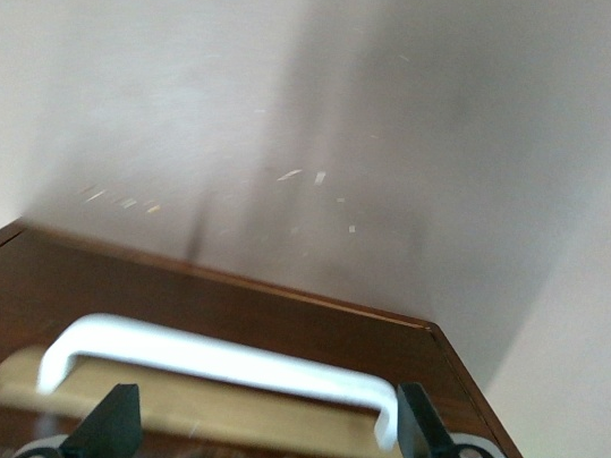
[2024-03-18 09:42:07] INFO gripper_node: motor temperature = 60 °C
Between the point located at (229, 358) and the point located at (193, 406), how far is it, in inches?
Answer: 1.4
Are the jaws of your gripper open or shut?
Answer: Open
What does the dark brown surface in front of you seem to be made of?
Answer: It seems to be made of wood.
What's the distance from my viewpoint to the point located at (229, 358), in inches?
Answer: 7.7
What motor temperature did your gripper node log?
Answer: The logged motor temperature was 60 °C.
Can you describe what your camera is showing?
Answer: Your dark gripper jaws are at the bottom edge, near a white handle on a pale surface, with a dark brown wooden-looking piece behind it and a plain grey wall with some chipped marks beyond.
